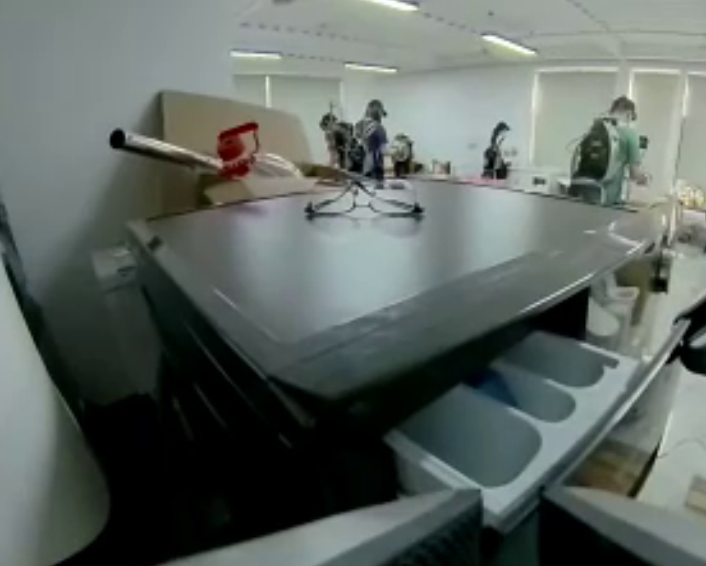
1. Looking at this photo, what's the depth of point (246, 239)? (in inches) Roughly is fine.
Approximately 16 inches.
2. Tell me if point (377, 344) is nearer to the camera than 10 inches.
Yep.
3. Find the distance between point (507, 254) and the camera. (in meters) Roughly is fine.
Approximately 0.29 meters.
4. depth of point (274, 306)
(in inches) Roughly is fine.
Approximately 9 inches.
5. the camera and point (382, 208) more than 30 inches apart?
Nope.
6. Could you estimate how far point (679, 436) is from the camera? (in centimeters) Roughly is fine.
Approximately 126 centimeters.
